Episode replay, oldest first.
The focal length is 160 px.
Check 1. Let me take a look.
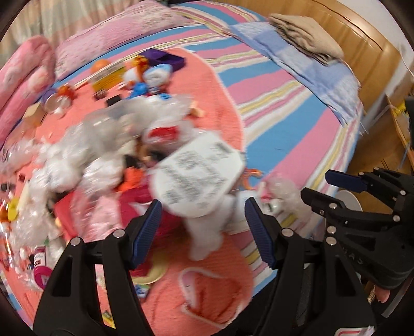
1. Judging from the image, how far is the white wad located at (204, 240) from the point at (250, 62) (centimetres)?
~60.0cm
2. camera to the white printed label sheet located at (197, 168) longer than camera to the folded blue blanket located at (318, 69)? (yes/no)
no
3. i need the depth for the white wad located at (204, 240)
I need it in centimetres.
~16.6cm
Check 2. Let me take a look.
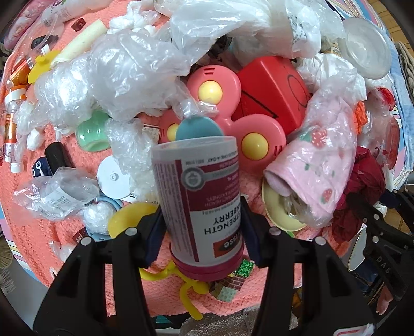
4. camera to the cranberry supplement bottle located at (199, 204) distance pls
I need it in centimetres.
~7.5cm
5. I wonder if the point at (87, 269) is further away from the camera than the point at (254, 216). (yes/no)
no
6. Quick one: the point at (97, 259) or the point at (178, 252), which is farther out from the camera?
the point at (178, 252)
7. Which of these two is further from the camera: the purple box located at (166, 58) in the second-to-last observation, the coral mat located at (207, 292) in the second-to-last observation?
the purple box
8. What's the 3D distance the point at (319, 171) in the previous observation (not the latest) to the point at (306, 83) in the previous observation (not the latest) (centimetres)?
~37.4cm
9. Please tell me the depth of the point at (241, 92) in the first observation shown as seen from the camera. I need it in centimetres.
~39.1cm
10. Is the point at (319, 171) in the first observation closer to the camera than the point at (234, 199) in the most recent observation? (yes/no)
no
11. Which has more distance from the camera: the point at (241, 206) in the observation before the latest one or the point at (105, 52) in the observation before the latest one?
the point at (105, 52) in the observation before the latest one
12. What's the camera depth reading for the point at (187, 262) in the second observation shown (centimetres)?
~8.9cm
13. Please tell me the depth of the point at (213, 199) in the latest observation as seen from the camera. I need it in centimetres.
~7.6cm
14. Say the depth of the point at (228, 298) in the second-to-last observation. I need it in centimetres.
~18.5cm
